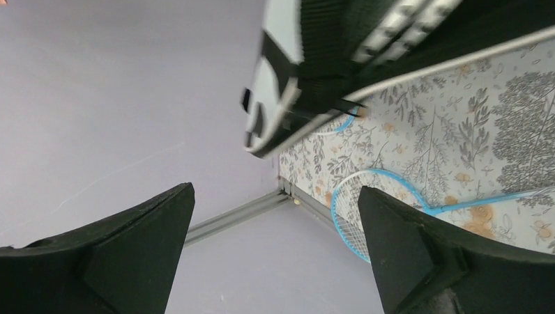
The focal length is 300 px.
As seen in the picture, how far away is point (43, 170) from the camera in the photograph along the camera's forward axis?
51.8 centimetres

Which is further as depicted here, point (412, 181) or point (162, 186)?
point (162, 186)

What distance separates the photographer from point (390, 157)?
1.626ft

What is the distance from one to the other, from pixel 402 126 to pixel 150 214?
0.432 meters

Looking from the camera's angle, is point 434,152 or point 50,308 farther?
point 434,152

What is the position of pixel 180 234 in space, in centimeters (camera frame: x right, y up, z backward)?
(-4.4, -3.5, -13.6)

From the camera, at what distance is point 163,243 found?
0.117 m

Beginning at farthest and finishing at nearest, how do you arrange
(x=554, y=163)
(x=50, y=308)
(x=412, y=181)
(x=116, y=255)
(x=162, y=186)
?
(x=162, y=186), (x=412, y=181), (x=554, y=163), (x=116, y=255), (x=50, y=308)

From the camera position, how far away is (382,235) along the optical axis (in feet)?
0.392

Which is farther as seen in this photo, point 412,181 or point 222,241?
point 222,241

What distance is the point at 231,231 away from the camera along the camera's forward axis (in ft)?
2.468

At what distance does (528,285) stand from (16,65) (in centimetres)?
61.0

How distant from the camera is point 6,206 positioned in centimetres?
50.9

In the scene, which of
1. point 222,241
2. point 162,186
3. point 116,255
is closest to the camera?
point 116,255

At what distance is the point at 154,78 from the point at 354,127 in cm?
38.3

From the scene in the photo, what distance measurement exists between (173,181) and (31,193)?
0.809 feet

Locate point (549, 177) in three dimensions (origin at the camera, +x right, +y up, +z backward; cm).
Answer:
(30.0, -2.3, -32.5)

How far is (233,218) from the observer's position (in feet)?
2.559

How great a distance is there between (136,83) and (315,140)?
1.204 ft

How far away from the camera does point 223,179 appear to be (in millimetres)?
741

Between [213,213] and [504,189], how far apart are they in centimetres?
60.2

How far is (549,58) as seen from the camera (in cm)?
29.9

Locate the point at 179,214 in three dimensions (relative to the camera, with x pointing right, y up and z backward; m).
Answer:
(-0.044, -0.026, -0.135)
